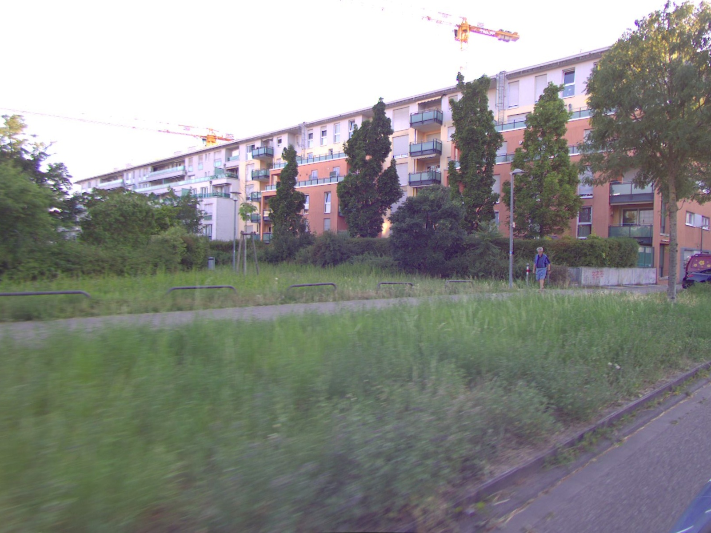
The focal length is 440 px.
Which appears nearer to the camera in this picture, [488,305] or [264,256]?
[488,305]

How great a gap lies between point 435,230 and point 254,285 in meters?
12.5

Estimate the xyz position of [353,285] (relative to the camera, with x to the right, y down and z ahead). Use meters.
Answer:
(-0.06, 0.57, 13.82)

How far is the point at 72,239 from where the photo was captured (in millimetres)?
14657

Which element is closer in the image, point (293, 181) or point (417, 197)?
point (417, 197)

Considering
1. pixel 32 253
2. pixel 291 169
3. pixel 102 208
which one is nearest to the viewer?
pixel 32 253

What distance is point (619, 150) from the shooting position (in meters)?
12.0

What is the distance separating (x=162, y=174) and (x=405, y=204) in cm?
6654

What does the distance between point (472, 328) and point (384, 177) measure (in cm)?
2967

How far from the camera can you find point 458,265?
75.7 ft

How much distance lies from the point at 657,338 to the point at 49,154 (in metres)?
82.6

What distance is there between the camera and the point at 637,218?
3078 centimetres

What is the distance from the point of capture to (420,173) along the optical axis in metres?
42.4

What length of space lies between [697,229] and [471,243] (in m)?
20.8

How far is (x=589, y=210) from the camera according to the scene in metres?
30.8

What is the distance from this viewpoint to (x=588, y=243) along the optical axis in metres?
21.2

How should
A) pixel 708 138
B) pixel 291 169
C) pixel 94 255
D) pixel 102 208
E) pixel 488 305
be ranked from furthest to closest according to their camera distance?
pixel 291 169, pixel 102 208, pixel 94 255, pixel 708 138, pixel 488 305

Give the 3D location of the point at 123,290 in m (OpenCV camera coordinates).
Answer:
(-5.38, 0.53, 10.43)

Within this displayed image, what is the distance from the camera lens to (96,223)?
718 inches

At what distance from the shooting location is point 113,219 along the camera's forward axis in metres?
16.9

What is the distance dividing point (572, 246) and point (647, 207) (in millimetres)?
13890

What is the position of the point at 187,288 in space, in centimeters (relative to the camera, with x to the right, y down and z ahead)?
(-372, 47, 992)

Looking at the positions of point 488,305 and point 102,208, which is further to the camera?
point 102,208
